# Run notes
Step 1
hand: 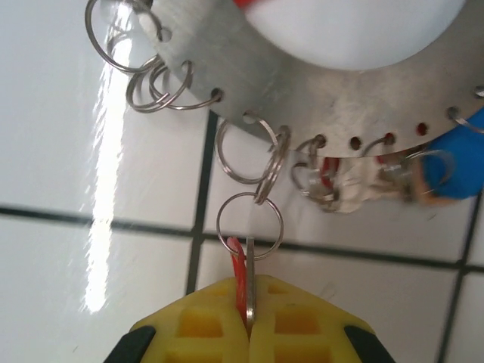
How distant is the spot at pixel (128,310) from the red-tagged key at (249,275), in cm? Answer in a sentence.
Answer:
The distance is about 5.2 cm.
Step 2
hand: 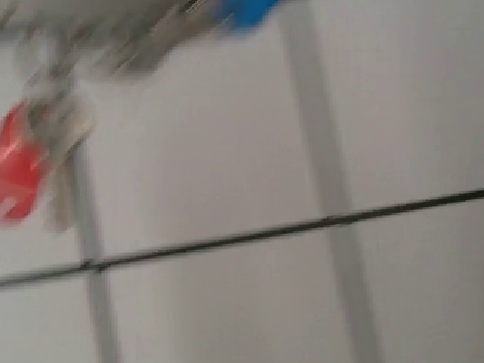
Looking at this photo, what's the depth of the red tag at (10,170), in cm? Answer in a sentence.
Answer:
I'd estimate 22.7 cm.
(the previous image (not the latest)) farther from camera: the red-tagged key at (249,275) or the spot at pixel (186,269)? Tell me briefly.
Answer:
The spot at pixel (186,269), by depth.
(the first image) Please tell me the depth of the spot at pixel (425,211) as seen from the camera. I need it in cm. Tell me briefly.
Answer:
Approximately 10.7 cm.
